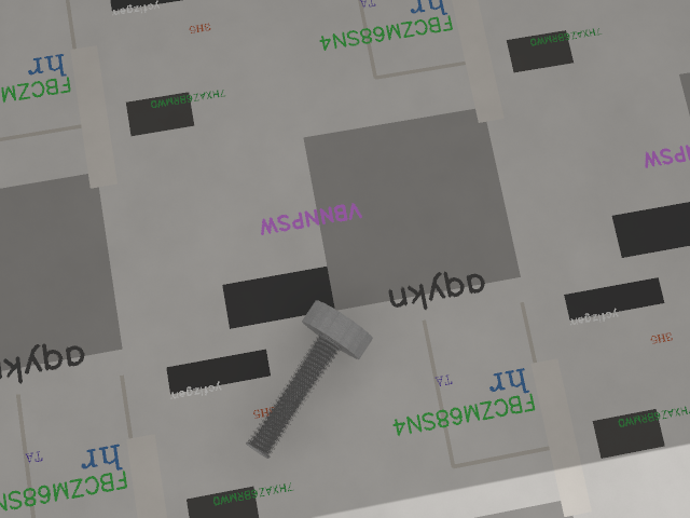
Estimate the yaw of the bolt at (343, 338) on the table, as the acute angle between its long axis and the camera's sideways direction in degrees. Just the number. 57
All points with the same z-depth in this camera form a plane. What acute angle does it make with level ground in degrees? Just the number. 10
